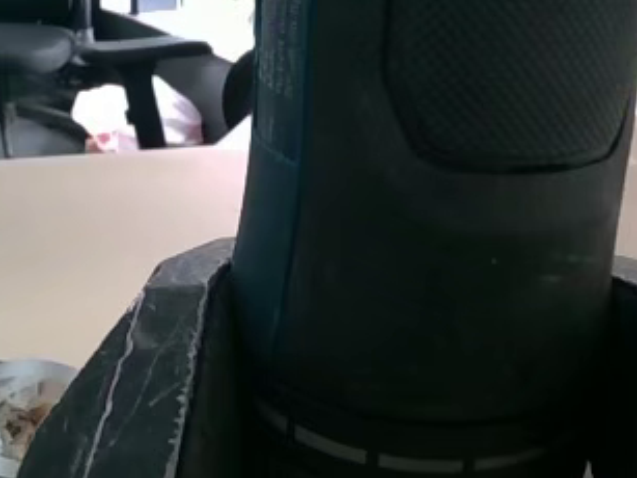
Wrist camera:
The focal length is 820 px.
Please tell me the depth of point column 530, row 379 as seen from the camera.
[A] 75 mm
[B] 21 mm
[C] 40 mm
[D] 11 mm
A
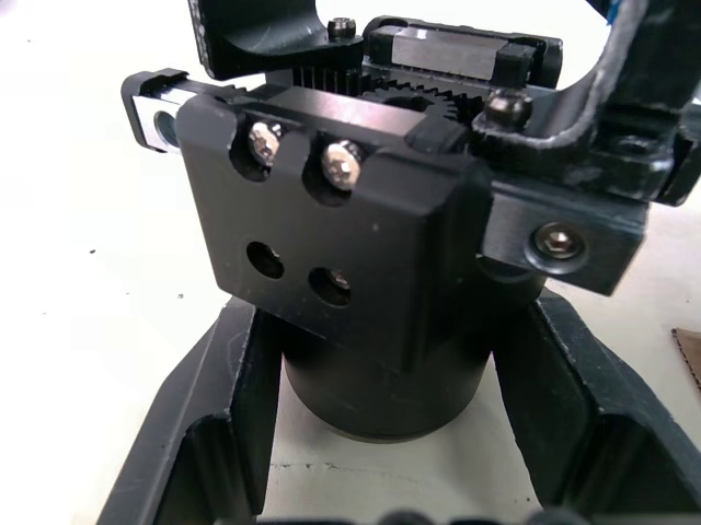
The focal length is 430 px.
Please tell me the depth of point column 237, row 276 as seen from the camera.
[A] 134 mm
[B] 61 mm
B
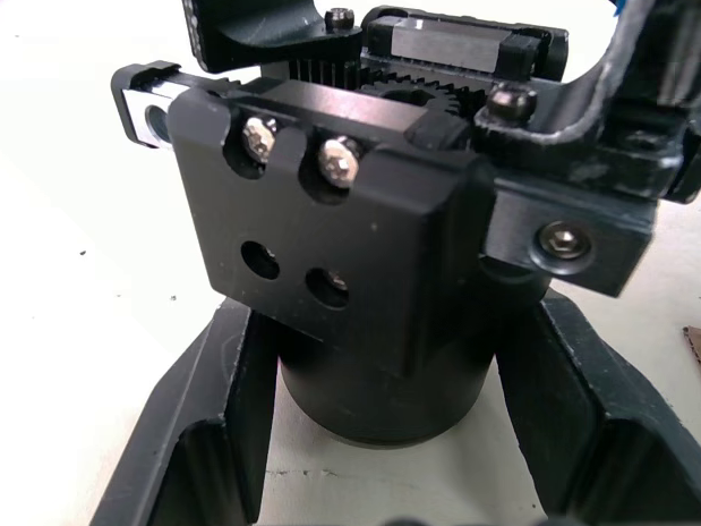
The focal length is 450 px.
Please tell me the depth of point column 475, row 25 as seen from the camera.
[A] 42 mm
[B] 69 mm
B
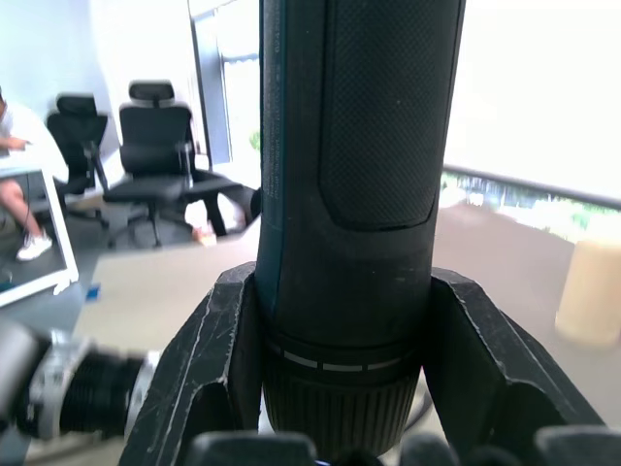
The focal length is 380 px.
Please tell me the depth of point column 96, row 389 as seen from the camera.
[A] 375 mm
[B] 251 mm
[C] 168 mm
B
